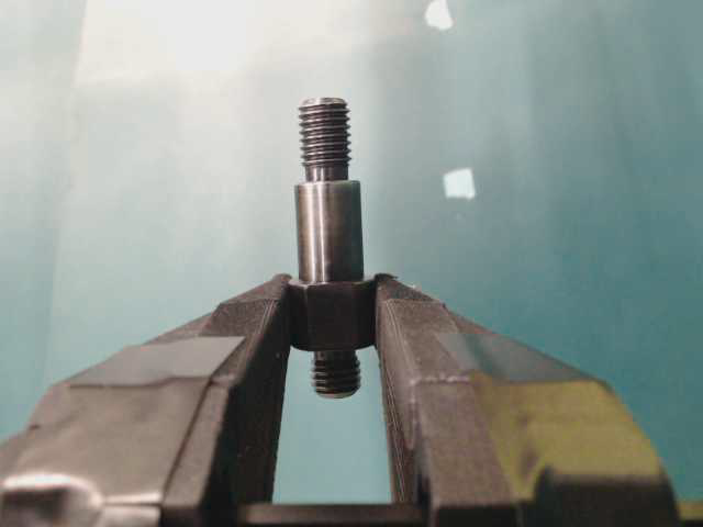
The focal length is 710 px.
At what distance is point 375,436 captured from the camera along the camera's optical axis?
269 mm

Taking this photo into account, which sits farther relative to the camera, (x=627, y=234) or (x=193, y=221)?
(x=193, y=221)

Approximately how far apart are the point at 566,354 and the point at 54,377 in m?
0.211

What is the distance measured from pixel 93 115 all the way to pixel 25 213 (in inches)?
2.26

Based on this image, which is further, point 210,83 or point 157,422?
point 210,83

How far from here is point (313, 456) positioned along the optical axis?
0.890 ft

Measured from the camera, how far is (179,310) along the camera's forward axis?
0.304m

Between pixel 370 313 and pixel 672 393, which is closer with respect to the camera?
pixel 370 313

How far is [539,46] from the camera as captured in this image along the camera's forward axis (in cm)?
31.1

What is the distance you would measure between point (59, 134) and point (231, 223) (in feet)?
0.353

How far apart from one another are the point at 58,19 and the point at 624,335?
319mm

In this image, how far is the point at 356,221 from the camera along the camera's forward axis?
15.7 centimetres

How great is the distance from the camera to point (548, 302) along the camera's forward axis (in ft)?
0.896

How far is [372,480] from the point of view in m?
0.264

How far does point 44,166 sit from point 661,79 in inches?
11.13

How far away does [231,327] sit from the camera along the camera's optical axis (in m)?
0.112

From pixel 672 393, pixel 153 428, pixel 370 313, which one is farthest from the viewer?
pixel 672 393

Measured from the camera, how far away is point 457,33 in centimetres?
32.2

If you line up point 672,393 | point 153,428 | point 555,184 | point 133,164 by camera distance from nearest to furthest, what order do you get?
1. point 153,428
2. point 672,393
3. point 555,184
4. point 133,164

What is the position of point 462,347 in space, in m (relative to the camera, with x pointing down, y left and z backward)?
(0.010, -0.016, -0.099)

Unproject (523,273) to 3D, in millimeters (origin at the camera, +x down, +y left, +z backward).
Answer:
(0, -69, -279)

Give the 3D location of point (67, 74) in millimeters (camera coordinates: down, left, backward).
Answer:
(-101, 141, -361)

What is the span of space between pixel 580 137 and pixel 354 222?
0.568 ft
